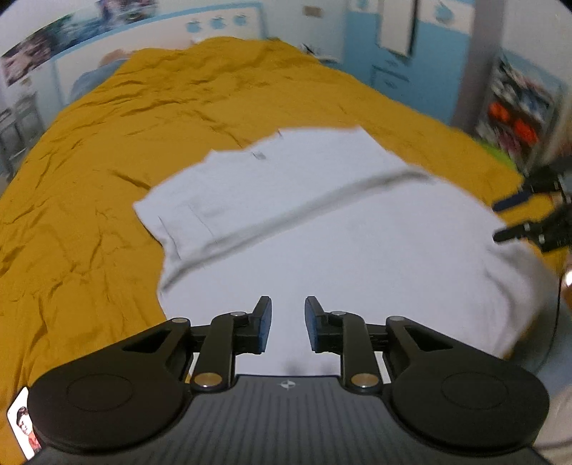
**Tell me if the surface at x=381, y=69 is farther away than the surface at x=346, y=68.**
no

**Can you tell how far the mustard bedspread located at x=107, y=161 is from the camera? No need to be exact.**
Measured from the camera, the mustard bedspread located at x=107, y=161 is 572 millimeters away.

